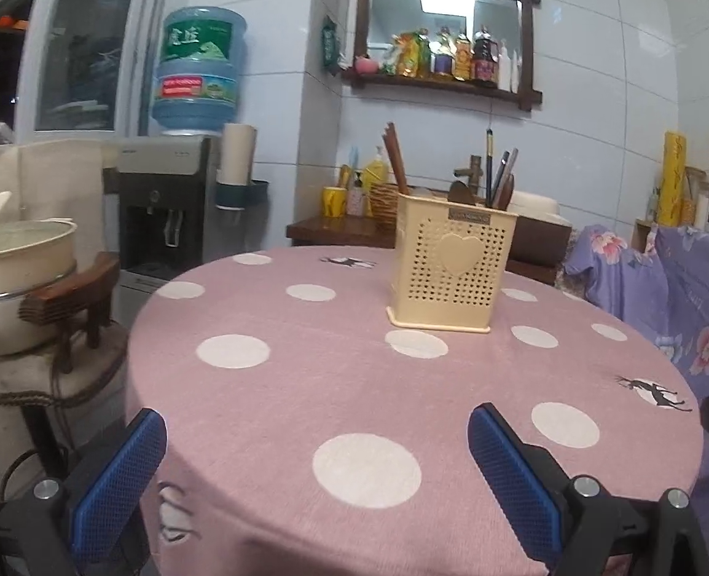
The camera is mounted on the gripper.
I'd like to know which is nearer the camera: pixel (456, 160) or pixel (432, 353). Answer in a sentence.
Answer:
Pixel (456, 160) and pixel (432, 353) differ in depth, and the closer of them is pixel (432, 353).
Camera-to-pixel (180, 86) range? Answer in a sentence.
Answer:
From the viewpoint of this photo, pixel (180, 86) is 85.4 cm away.
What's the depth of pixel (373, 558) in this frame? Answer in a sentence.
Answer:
Measured from the camera, pixel (373, 558) is 15.9 cm away.
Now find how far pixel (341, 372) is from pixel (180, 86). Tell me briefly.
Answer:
Straight-line distance, pixel (180, 86) to pixel (341, 372): 94.2 cm.
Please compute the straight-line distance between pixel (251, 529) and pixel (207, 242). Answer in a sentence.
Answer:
The straight-line distance between pixel (251, 529) and pixel (207, 242) is 92.4 cm.
